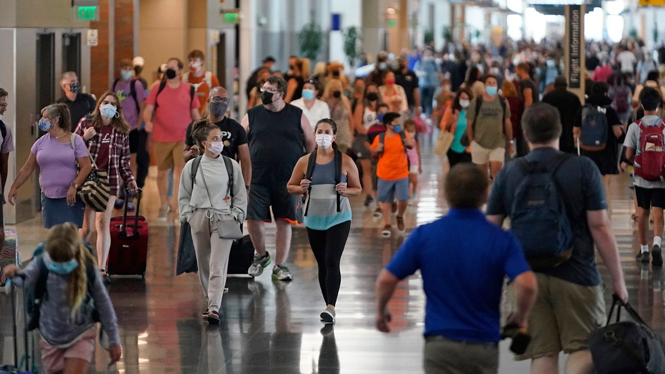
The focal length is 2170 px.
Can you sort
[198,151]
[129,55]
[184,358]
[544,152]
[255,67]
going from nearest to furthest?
[544,152] → [184,358] → [198,151] → [129,55] → [255,67]

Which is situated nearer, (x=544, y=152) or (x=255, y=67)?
(x=544, y=152)

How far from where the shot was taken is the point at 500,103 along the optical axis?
2814 cm

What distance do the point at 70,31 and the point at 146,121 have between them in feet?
14.5

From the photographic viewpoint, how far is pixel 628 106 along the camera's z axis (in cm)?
4072

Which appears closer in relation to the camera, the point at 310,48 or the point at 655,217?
the point at 655,217

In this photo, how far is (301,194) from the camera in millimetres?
16609

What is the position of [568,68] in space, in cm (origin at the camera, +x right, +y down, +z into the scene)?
(351, -177, 3228)

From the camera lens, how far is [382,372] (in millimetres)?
13758

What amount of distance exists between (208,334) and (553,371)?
5.60 m

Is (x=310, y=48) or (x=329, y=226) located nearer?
(x=329, y=226)

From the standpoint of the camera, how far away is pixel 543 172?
10.2 m

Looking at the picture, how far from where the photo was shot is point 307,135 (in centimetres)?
1934

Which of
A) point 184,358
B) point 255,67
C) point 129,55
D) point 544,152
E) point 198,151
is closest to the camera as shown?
point 544,152

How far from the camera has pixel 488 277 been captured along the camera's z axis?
28.0 ft

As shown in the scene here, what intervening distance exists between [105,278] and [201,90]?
13039mm

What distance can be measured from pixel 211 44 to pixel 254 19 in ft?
44.1

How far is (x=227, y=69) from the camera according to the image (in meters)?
51.9

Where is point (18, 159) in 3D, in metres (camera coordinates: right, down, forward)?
(-3.99, -0.35, 27.55)

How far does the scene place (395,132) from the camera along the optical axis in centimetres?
2527

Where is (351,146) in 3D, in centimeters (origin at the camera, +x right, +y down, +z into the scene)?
(28, -58, 3078)

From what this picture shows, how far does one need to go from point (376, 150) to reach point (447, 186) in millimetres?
16177

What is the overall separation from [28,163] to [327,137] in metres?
2.76
